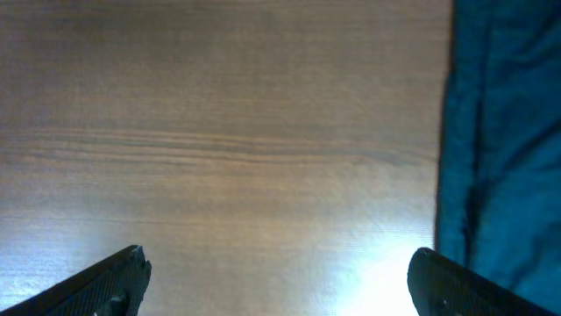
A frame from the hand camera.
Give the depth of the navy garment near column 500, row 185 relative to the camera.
28.6cm
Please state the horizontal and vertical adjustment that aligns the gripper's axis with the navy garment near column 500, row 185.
Right: 22.4cm and down: 7.4cm
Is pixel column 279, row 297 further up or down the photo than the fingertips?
Down
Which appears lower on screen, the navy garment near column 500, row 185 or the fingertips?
The fingertips
